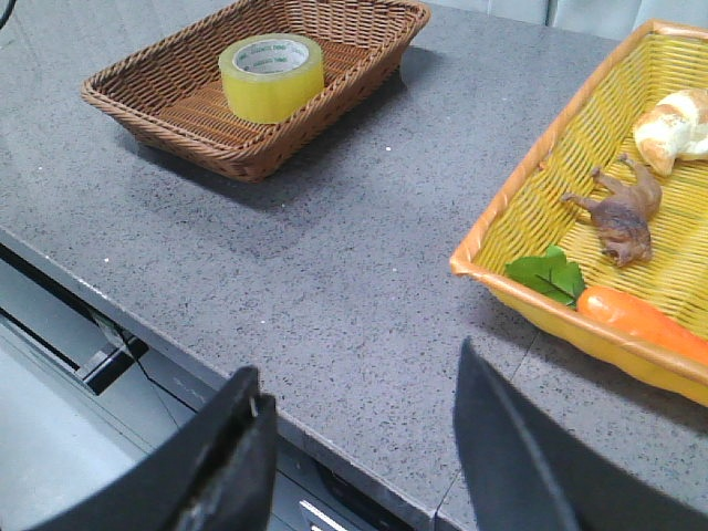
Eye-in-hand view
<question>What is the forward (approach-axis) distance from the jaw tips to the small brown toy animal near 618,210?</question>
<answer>Along the gripper's pointing direction, the small brown toy animal near 618,210 lies ahead of the fingertips by 30.4 centimetres.</answer>
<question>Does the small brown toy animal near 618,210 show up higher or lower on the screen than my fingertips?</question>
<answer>In the photo, the small brown toy animal near 618,210 appears higher than the fingertips.</answer>
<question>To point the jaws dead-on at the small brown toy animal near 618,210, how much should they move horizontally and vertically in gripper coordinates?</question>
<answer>To line the gripper up with the small brown toy animal near 618,210 in its own frame, it should move 19.8 centimetres to the right and 4.5 centimetres down.</answer>
